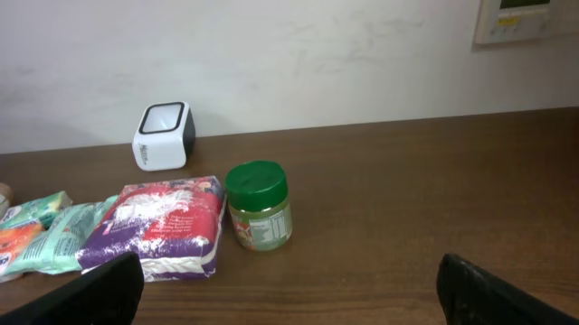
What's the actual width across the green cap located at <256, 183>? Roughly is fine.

61 millimetres.

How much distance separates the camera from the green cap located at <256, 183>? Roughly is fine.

302 millimetres.

